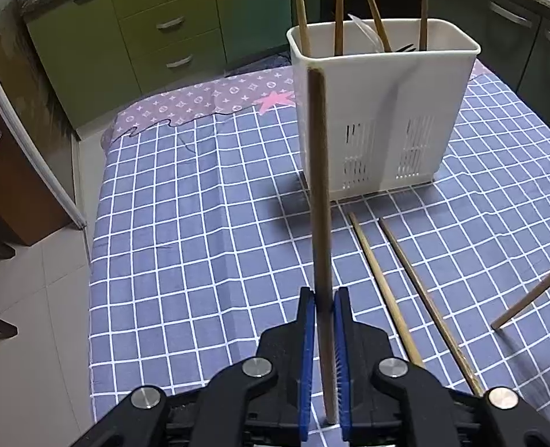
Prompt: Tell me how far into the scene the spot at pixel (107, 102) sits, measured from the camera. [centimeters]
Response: 158.2

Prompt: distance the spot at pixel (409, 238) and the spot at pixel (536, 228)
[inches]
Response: 5.8

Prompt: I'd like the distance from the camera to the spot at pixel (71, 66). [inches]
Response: 52.4

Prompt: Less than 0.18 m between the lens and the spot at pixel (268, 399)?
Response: yes

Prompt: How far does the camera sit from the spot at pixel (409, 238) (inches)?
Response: 12.1

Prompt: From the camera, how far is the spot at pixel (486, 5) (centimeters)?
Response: 68.5

